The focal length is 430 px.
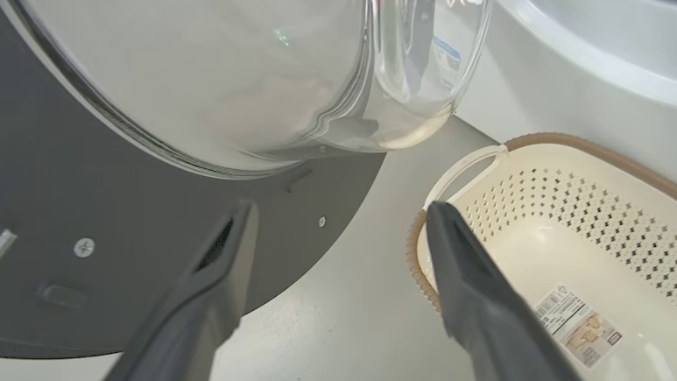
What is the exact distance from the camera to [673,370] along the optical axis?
0.436m

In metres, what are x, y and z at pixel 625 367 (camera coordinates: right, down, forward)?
(0.287, 0.176, 0.451)

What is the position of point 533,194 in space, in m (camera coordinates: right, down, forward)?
(0.221, 0.003, 0.496)

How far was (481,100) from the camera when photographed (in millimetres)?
528

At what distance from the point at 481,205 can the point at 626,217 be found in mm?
137

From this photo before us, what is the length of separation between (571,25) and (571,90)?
64 millimetres

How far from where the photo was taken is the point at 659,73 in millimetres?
330

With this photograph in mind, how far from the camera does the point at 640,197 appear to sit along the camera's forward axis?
40.6 cm

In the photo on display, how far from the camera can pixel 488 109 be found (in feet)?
1.737

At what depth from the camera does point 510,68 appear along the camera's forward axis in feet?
1.477

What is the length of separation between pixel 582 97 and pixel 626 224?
136mm

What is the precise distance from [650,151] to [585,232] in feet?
0.456

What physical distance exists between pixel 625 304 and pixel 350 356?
30.6 cm

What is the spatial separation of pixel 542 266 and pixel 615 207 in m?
0.126

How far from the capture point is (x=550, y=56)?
0.400 meters

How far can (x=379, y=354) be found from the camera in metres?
0.521

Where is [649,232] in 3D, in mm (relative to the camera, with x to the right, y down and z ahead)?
(295, 40, 418)

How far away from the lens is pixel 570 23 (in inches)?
14.42
